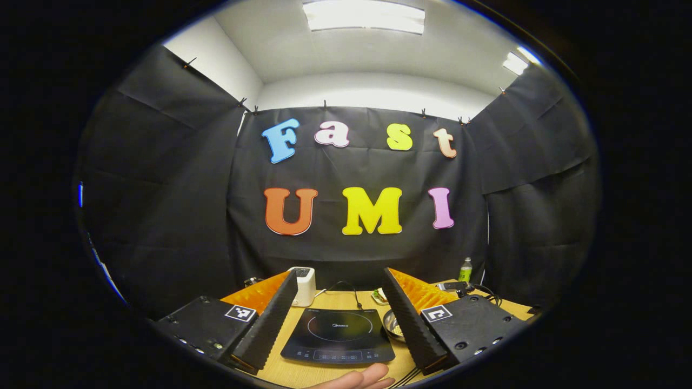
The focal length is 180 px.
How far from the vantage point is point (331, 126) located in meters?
1.03

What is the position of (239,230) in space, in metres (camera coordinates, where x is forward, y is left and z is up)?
(0.829, 0.585, -0.219)

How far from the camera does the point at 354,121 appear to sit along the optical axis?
41.37 inches

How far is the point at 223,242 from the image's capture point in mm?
747

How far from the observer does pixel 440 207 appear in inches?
35.61

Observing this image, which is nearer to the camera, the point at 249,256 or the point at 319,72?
the point at 249,256

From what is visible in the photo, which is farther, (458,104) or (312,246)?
(458,104)

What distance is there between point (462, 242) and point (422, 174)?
53.3 cm

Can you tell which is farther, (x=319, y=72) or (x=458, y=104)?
(x=319, y=72)

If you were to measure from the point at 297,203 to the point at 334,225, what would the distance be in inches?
9.44

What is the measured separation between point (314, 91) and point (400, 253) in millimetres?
1778

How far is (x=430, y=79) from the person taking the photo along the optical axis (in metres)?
1.37

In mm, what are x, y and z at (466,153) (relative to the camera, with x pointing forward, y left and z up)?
(1007, -906, 365)

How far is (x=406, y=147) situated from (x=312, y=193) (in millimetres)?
673

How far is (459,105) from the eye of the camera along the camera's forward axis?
1240 millimetres

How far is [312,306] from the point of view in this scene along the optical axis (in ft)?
1.83

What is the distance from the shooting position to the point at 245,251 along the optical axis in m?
0.82

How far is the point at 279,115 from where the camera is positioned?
40.59 inches

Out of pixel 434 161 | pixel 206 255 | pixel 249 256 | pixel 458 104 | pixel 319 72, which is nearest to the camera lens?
pixel 206 255

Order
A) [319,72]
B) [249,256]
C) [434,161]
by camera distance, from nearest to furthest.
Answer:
[249,256] → [434,161] → [319,72]

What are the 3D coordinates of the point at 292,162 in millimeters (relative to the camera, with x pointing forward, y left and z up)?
(965, 299, 225)

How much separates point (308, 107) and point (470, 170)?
1.25 metres

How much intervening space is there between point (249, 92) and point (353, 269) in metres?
2.15
